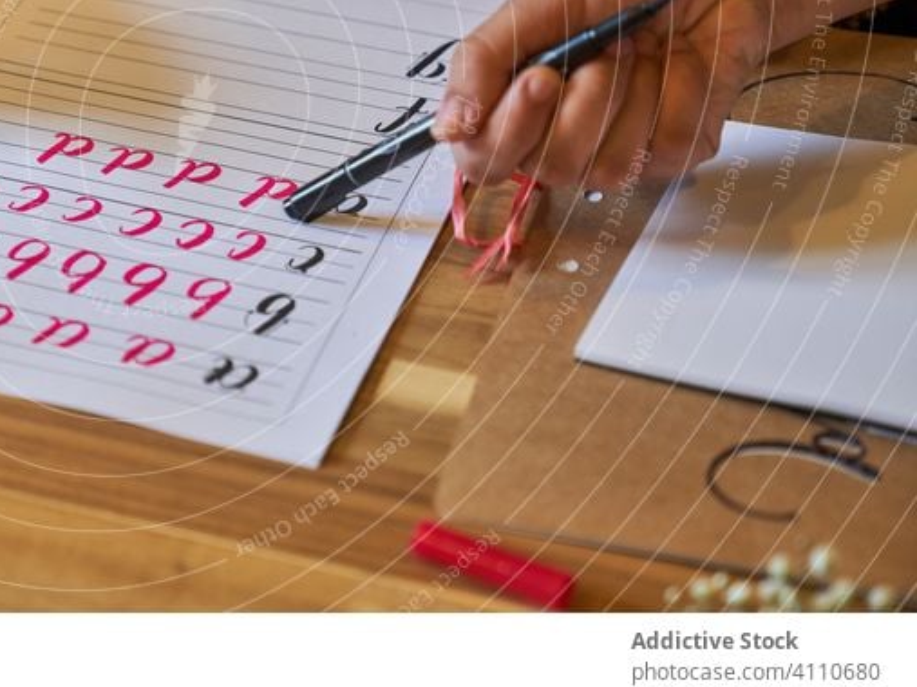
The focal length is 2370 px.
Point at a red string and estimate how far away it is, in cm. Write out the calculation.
Location: (507, 235)
Edges: (471, 275), (521, 176)
Apparent size = sqrt((521 - 471)^2 + (275 - 176)^2) = 111 px
Real size ≈ 4.1 cm
Depth = focal length * real size / apparent size = 2370 * 4.1 / 111 = 87.5 cm
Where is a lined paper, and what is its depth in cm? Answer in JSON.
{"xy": [141, 187], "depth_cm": 89.8}
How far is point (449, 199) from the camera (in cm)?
89.1
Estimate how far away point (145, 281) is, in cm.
85.4
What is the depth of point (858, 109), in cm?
92.2
